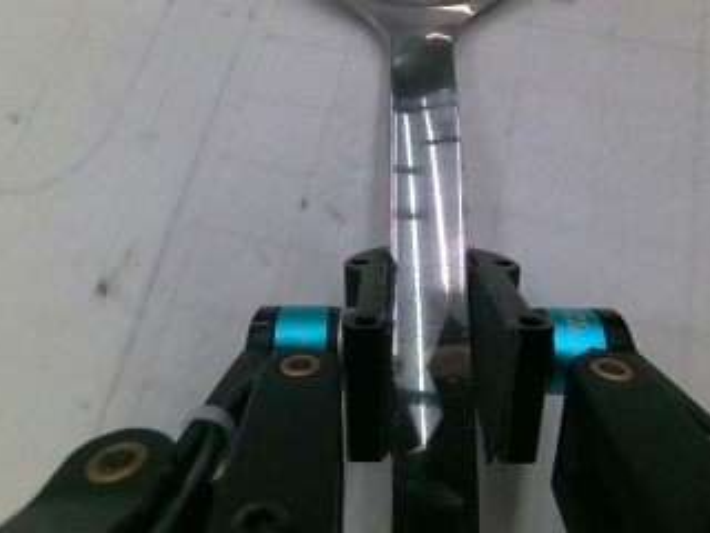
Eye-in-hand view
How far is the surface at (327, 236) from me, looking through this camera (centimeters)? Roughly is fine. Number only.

12

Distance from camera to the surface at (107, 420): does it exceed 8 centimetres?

yep

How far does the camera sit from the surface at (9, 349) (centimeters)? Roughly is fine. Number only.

12

